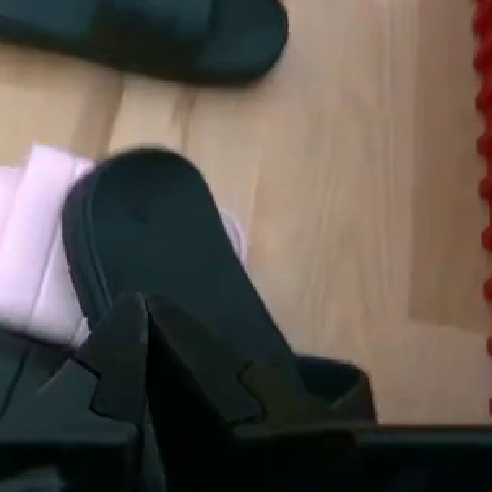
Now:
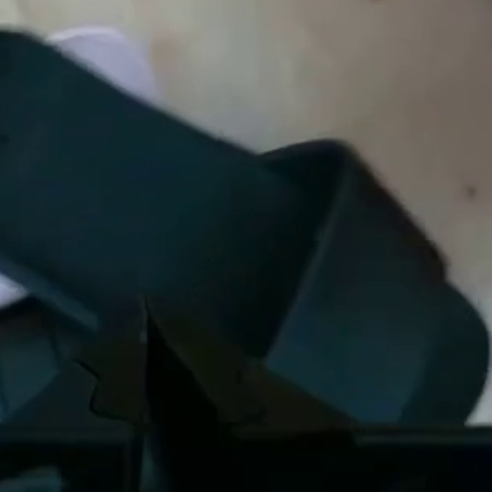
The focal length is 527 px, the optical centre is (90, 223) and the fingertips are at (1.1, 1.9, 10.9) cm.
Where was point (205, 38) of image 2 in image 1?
[285, 268]
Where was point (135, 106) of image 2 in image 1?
[235, 259]
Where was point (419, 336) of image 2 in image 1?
out of view
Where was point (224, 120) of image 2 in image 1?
[279, 316]
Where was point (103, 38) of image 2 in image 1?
[228, 217]
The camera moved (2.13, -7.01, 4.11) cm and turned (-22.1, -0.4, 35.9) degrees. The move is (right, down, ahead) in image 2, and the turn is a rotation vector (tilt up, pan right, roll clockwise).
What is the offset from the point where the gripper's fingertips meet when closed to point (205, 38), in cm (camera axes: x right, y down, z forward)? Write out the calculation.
Same point in image 1: (285, 268)
Lens distortion: small
Without the rotation = (285, 268) rotated by (22.1, 0.4, -35.9) degrees = (229, -66)
Shift in y = -66 - 38 = -104 px
Pixels from centre = -66 - 223 = -289 px
Depth = (focal length * move down - pixels from centre * move ahead) / shift = (527 * (-7.01) - (-289) * 4.11) / (-104) = (-3694.27 - (-1187.79)) / (-104) = -2506.48 / (-104) = 24.1 cm
Right of the camera = (x - centre x) * depth / focal length = (205 - 90) * 24.1 / 527 = 5.3 cm
Down from the camera = (y - centre y) * depth / focal length = (38 - 223) * 24.1 / 527 = -8.5 cm
Offset = (right, down, depth) - fingertips = (5.3, -8.5, 24.1) - (1.1, 1.9, 10.9) = (4.2, -10.4, 13.2) cm
Between the fingers? no
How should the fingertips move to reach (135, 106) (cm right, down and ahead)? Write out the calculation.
Same point in image 1: (235, 259)
Lens distortion: small
Without the rotation = (235, 259) rotated by (22.1, 0.4, -35.9) degrees = (178, -41)
Shift in y = -41 - 106 = -147 px
Pixels from centre = -41 - 223 = -264 px
Depth = (focal length * move down - pixels from centre * move ahead) / shift = (527 * (-7.01) - (-264) * 4.11) / (-147) = (-3694.27 - (-1085.04)) / (-147) = -2609.23 / (-147) = 17.7 cm
Right of the camera = (x - centre x) * depth / focal length = (135 - 90) * 17.7 / 527 = 1.5 cm
Down from the camera = (y - centre y) * depth / focal length = (106 - 223) * 17.7 / 527 = -3.9 cm
Offset = (right, down, depth) - fingertips = (1.5, -3.9, 17.7) - (1.1, 1.9, 10.9) = (0.4, -5.8, 6.8) cm
Between the fingers? no
